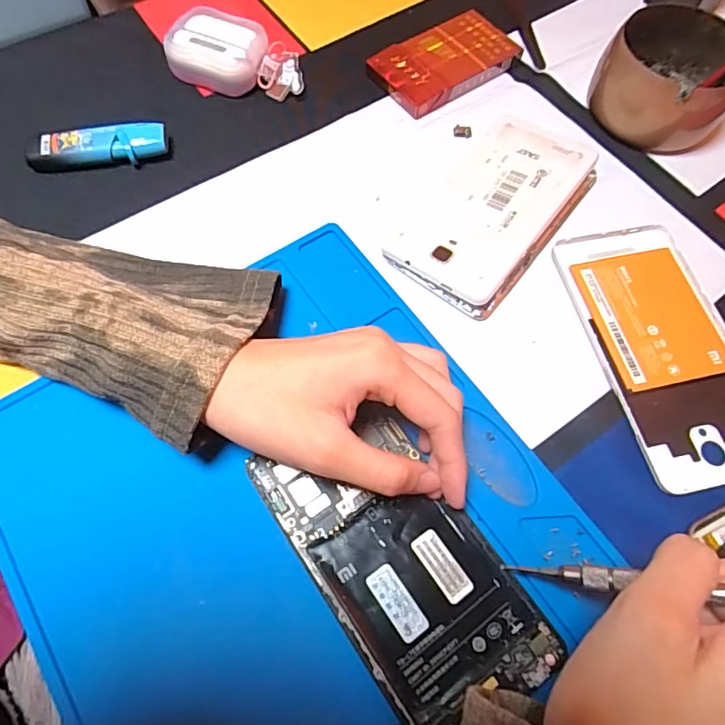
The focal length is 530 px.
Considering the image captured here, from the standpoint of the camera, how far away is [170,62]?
356mm

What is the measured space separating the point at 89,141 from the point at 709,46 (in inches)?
16.28

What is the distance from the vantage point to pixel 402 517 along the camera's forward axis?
24.8 cm

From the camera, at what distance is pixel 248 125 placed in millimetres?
352

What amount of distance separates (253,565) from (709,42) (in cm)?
43.4

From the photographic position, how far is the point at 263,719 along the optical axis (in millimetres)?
220

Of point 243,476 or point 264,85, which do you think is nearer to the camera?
point 243,476

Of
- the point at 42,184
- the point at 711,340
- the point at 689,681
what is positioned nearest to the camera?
the point at 689,681

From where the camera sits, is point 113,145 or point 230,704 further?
point 113,145

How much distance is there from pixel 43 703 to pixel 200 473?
0.784ft

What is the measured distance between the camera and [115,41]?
0.381m

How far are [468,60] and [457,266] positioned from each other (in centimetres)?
17.4

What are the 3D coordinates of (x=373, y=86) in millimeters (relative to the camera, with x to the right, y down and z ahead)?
(8, -193, 366)

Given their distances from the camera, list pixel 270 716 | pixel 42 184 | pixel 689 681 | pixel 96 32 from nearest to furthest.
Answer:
pixel 689 681 < pixel 270 716 < pixel 42 184 < pixel 96 32

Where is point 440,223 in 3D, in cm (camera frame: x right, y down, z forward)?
(4.6, -8.1, 30.9)

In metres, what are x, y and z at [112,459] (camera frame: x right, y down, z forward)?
(-0.121, 0.047, 0.258)

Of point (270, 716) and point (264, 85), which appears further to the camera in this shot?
point (264, 85)

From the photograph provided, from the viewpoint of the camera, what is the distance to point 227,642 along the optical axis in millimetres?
230

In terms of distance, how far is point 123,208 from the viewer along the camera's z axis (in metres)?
0.317

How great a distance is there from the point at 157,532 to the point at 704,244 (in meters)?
0.348

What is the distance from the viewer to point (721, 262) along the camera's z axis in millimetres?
323

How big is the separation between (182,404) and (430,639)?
144mm

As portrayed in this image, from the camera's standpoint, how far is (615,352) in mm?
291
